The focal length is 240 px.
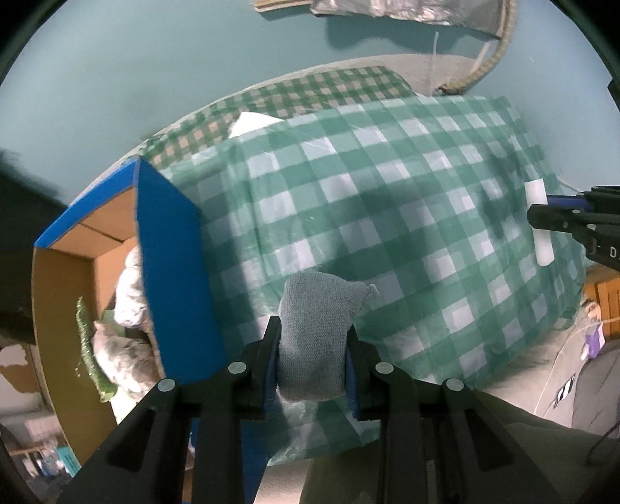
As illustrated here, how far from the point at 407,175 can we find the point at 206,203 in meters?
0.234

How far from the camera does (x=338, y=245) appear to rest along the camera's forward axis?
0.765ft

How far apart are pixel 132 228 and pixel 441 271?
361 mm

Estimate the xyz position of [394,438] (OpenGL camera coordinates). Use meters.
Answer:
(0.022, -0.045, -0.045)

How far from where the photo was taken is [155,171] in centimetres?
16.9

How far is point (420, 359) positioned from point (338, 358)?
164mm

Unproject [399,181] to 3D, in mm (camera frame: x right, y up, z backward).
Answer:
(103, 90, -245)

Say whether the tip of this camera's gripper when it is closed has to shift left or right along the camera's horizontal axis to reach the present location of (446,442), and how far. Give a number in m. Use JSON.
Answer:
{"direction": "right", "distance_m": 0.041}

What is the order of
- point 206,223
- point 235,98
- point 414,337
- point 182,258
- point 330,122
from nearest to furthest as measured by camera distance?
1. point 182,258
2. point 414,337
3. point 206,223
4. point 330,122
5. point 235,98

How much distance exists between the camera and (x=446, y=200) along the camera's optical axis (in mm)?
238

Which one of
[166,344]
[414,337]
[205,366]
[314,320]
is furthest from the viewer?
[414,337]

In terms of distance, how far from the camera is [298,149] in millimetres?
259

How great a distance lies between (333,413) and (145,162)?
286 mm

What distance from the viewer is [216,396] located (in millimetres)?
60

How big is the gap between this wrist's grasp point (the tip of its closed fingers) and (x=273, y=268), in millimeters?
110

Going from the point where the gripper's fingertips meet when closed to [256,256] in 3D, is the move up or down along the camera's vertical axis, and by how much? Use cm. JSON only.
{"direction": "up", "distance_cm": 3.9}

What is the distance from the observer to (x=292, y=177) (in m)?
0.251

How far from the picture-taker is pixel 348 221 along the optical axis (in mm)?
237

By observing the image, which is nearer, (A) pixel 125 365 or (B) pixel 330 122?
(A) pixel 125 365

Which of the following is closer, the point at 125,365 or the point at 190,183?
the point at 125,365

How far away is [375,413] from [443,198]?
9.99 inches

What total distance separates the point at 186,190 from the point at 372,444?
1.175 feet

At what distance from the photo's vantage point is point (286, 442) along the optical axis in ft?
0.631

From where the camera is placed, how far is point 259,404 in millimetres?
63

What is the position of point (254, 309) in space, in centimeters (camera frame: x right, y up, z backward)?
(-5.3, -4.8, -22.3)

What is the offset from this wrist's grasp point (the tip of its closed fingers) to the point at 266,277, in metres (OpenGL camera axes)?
(-0.041, 0.018, -0.099)

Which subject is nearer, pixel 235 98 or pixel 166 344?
pixel 166 344
